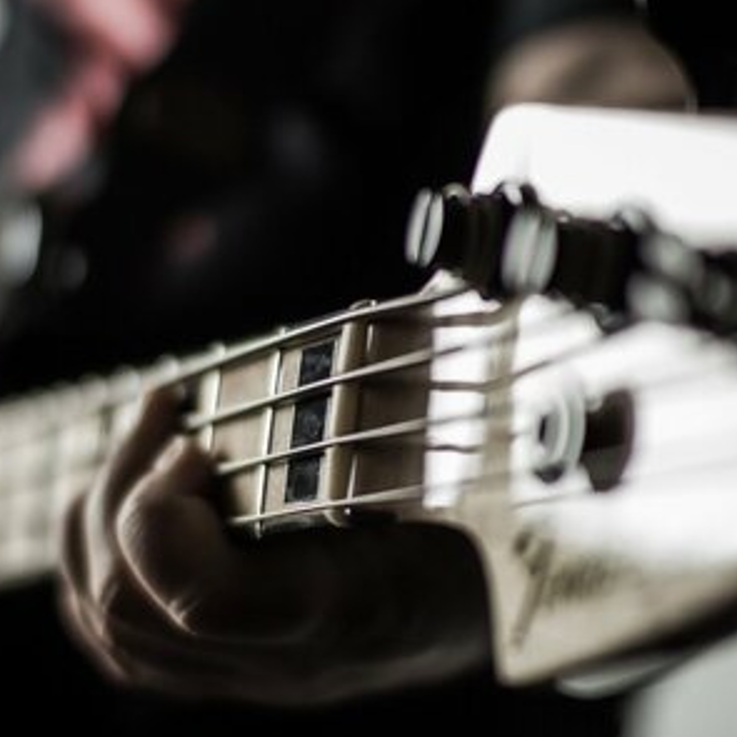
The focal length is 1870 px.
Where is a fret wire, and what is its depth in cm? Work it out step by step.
Pixel: (266, 428)
Edge pixels: (256, 530), (278, 346)
Size in pixels = √((278 - 256)² + (530 - 346)²) = 185 px
True size ≈ 4.6 cm
Distance = focal length × true size / size in pixels = 1870 × 4.6 / 185 = 46.5 cm
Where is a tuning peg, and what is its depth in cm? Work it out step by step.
Pixel: (460, 233)
Edge pixels: (415, 198), (503, 286)
Size in pixels = √((503 - 415)² + (286 - 198)²) = 124 px
True size ≈ 2.5 cm
Distance = focal length × true size / size in pixels = 1870 × 2.5 / 124 = 37.7 cm
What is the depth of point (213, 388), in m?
0.489
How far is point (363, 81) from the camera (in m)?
0.659
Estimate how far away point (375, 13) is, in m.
0.662
